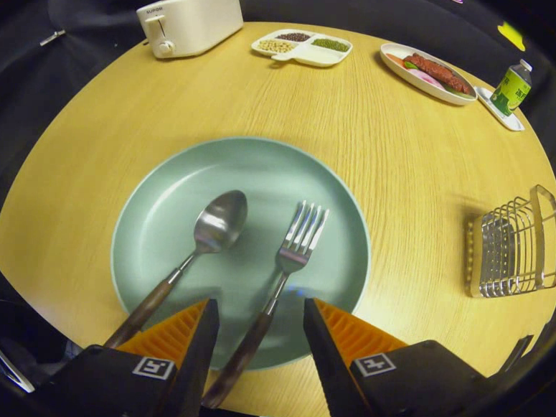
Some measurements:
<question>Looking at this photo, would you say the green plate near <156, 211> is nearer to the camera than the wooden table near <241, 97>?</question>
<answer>yep</answer>
